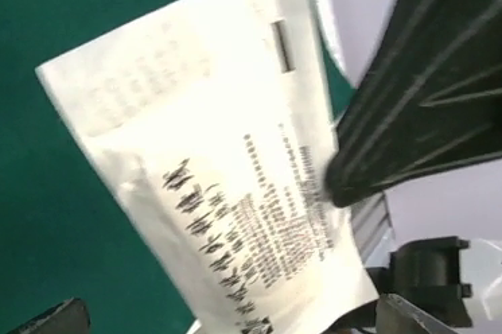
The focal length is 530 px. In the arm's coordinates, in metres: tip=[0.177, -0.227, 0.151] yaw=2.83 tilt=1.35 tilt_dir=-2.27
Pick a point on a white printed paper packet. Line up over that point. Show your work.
White printed paper packet: pixel (194, 105)
Spot straight below the gripper: (232, 303)
Error right in the image ≈ -0.049 m
Error up in the image ≈ 0.034 m
Image right, in the arm's axes = (cos(yaw), sin(yaw)) = (cos(2.83), sin(2.83)) = (-0.952, 0.307)
Image up, in the arm's axes = (-sin(yaw), cos(yaw)) = (-0.307, -0.952)
Move = error right × image right + error up × image up = -0.049 × (-0.952, 0.307) + 0.034 × (-0.307, -0.952) = (0.036, -0.047) m
New position = tip + move = (0.177, -0.227) + (0.036, -0.047) = (0.213, -0.274) m
Distance to move = √(0.036² + (-0.047)²) = 0.059 m
Lined up already (within 0.02 m)? 0.059 ≥ 0.02, so no
